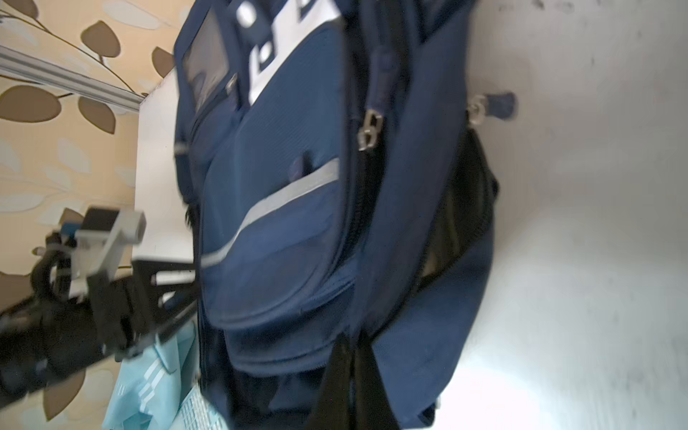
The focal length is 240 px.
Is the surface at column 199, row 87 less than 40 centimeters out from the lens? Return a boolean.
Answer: true
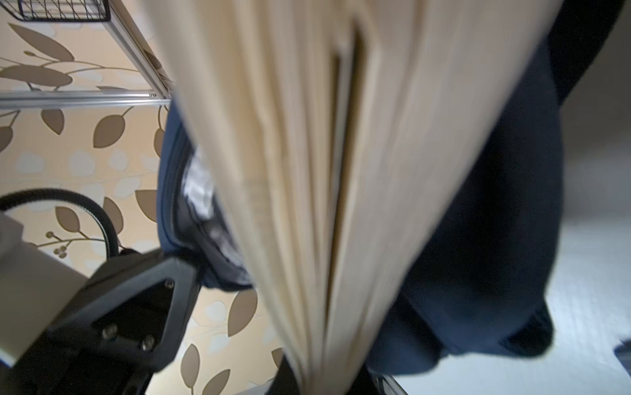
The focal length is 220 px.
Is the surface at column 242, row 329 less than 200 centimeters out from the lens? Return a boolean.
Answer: true
